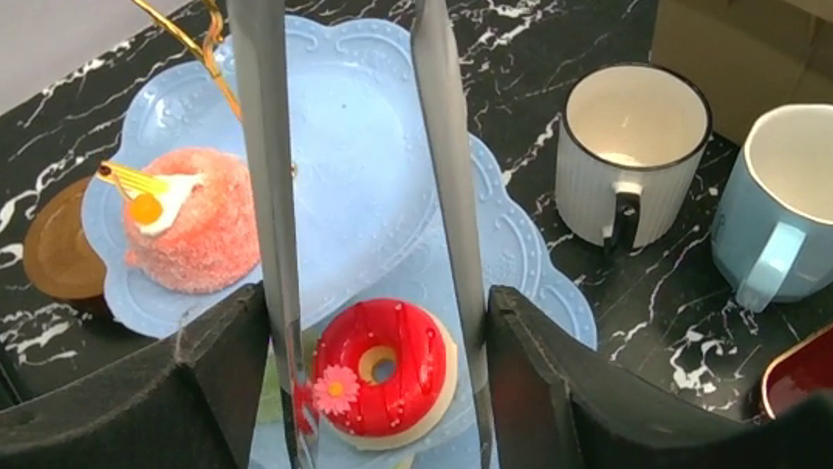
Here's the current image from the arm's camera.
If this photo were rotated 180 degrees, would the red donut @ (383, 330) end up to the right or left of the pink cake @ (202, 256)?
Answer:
left
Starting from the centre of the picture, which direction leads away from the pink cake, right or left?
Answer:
right
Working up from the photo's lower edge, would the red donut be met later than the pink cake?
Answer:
no
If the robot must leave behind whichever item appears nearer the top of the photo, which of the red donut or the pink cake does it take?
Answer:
the red donut
